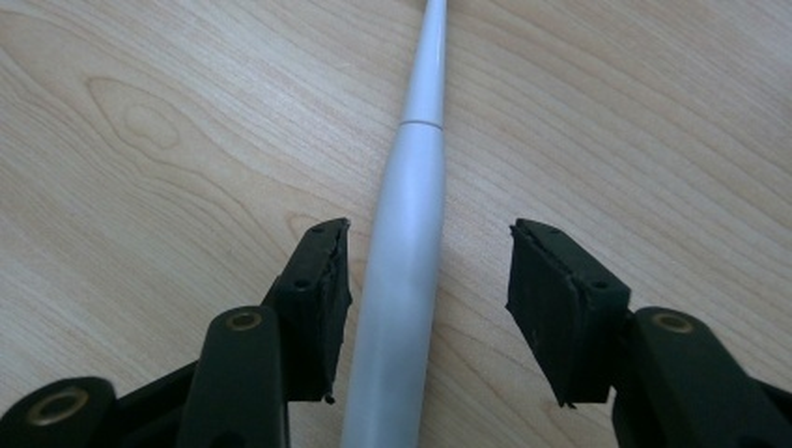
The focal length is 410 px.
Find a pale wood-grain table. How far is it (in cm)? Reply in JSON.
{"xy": [148, 131], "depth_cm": 15.7}
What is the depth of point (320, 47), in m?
0.16
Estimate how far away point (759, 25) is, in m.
0.16
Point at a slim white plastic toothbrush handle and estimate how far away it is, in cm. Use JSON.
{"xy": [402, 243], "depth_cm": 13.2}
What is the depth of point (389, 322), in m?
0.13
